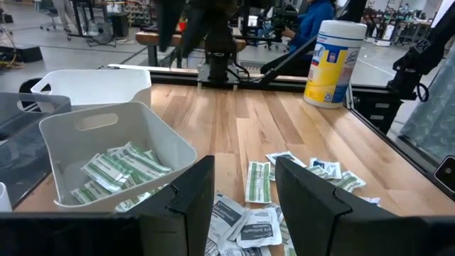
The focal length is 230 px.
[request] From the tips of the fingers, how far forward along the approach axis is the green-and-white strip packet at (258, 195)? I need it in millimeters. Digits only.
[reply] 176
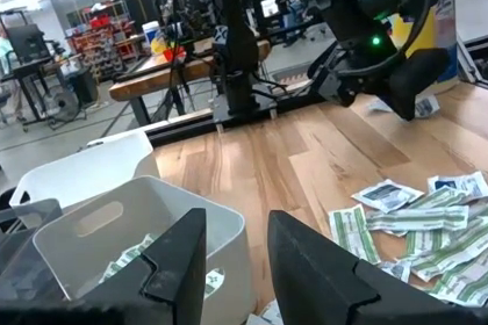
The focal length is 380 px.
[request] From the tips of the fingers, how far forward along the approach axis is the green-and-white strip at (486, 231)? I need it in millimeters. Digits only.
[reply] 163
